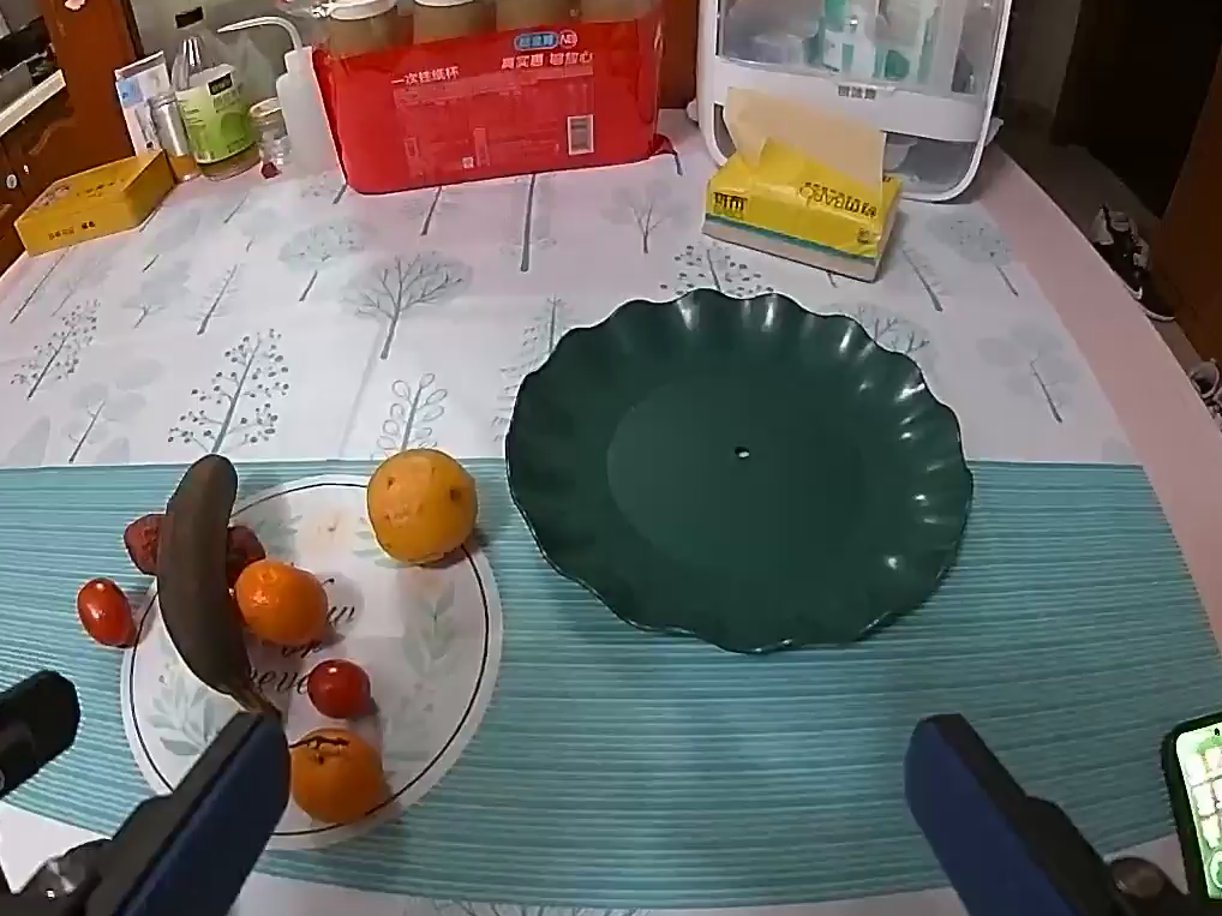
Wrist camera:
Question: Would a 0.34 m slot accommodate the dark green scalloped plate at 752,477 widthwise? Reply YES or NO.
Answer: YES

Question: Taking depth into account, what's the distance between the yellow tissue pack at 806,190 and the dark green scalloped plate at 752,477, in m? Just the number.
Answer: 0.238

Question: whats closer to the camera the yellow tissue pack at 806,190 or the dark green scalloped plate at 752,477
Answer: dark green scalloped plate

